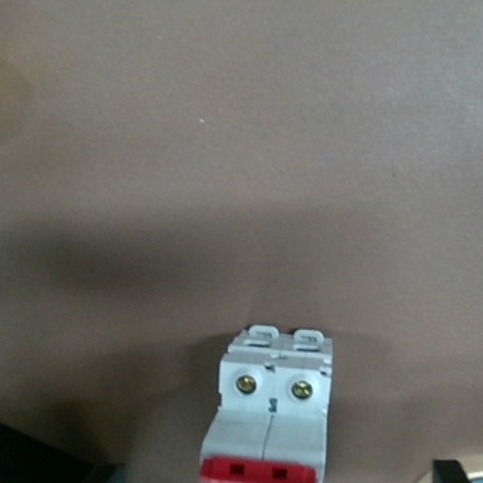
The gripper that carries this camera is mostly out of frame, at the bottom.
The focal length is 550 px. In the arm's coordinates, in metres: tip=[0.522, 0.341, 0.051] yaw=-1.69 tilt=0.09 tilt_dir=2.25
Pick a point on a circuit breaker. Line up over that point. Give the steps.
Circuit breaker: at (266, 464)
Where the gripper would land: (279, 473)
Error right in the image: about -0.002 m
Error up in the image: about 0.010 m
Image right, in the arm's axes = (cos(yaw), sin(yaw)) = (cos(-1.69), sin(-1.69)) = (-0.119, -0.993)
Image up, in the arm's axes = (-sin(yaw), cos(yaw)) = (0.993, -0.119)
Move = error right * image right + error up * image up = -0.002 * (-0.119, -0.993) + 0.010 * (0.993, -0.119) = (0.010, 0.001) m
New position = tip + move = (0.522, 0.341) + (0.010, 0.001) = (0.532, 0.342) m
Length of the move = sqrt(0.010^2 + 0.001^2) = 0.010 m
Lined up to begin with (within 0.02 m)? 0.010 < 0.02, so yes
